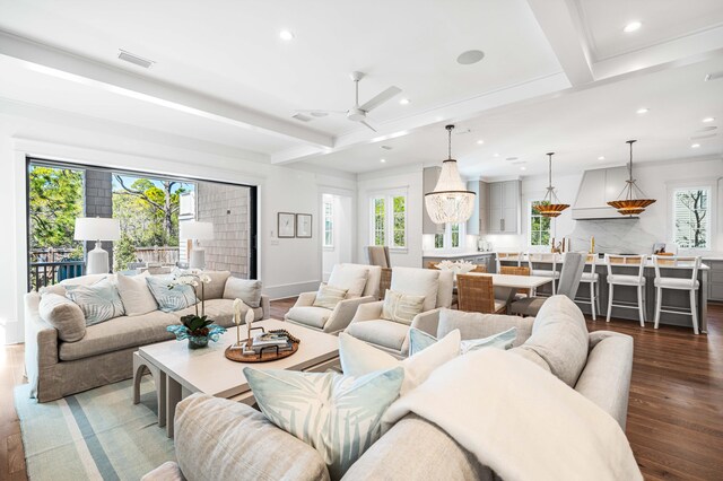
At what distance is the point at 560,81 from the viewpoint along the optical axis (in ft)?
10.8

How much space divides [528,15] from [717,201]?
7072 mm

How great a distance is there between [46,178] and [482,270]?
652 centimetres

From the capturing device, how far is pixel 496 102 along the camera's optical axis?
3693mm

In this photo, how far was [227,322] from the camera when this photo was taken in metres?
3.63

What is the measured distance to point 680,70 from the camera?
3.20m

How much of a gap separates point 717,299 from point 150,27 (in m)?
9.32

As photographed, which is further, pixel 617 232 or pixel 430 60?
pixel 617 232

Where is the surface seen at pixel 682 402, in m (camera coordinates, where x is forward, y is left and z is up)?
(2.54, -2.42, -1.22)

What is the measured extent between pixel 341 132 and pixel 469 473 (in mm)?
5020

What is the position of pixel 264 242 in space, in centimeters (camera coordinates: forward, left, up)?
(643, 184, -3)

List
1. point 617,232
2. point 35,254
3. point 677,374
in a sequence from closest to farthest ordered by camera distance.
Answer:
point 677,374 → point 35,254 → point 617,232

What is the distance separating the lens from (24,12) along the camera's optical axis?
242 cm

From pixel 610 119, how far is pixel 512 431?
525 centimetres

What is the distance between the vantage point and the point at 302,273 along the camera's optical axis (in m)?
7.16

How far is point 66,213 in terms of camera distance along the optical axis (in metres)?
5.06

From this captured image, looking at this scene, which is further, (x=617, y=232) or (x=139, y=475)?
(x=617, y=232)

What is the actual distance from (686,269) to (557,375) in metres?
5.04

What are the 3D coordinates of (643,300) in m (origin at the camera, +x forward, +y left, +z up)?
(4.80, -4.01, -0.86)

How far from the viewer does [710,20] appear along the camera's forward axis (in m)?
2.54

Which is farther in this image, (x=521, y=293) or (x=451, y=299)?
(x=521, y=293)

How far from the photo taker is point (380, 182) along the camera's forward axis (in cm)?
785

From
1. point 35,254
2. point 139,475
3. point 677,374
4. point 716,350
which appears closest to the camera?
point 139,475
